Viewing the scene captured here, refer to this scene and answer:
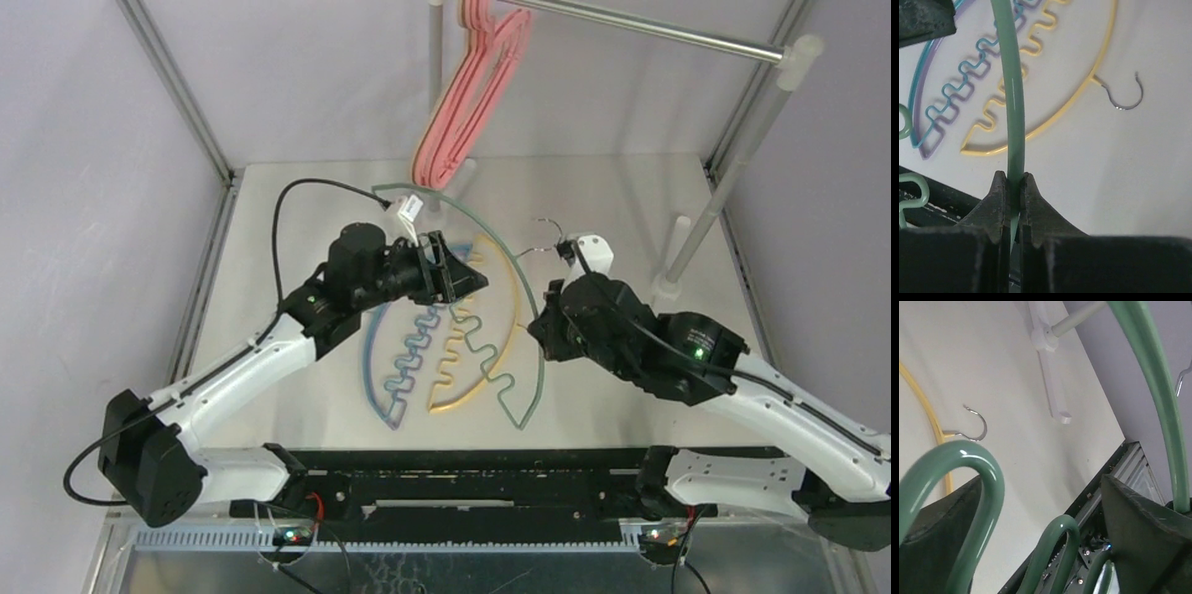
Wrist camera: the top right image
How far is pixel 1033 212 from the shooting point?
3.52 inches

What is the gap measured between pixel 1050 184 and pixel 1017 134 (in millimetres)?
294

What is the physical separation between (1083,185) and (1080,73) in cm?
17.3

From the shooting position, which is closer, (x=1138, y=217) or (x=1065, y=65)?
(x=1138, y=217)

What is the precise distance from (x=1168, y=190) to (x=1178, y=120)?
0.325 feet

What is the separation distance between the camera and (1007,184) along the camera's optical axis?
12.3cm

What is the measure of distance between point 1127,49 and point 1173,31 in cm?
6.6

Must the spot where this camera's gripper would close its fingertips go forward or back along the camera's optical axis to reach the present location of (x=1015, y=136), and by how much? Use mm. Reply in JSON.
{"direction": "back", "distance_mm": 21}

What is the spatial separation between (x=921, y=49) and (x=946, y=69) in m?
0.067

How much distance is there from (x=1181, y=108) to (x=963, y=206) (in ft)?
1.214

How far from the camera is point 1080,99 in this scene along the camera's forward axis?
41.2 cm

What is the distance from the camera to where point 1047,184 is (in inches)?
16.30

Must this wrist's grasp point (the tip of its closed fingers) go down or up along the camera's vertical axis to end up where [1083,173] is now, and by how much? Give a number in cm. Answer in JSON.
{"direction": "down", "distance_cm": 2.3}

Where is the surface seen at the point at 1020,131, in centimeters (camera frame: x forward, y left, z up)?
(12.8, 1.3, 0.7)

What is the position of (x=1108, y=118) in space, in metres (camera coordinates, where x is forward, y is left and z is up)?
(0.404, -0.093, 0.041)

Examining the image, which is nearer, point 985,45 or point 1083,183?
point 1083,183

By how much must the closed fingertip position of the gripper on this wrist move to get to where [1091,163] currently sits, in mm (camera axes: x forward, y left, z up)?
(256, -85, -8)

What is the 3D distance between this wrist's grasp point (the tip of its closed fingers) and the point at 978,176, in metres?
0.301

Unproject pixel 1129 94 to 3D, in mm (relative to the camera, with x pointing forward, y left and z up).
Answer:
(401, -123, 77)

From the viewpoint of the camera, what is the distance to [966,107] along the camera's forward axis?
1.447ft

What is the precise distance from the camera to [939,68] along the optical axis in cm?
45.4

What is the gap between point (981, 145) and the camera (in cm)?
43.4

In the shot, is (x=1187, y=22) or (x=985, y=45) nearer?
(x=1187, y=22)

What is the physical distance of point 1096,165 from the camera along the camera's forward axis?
404 mm

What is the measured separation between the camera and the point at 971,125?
438mm
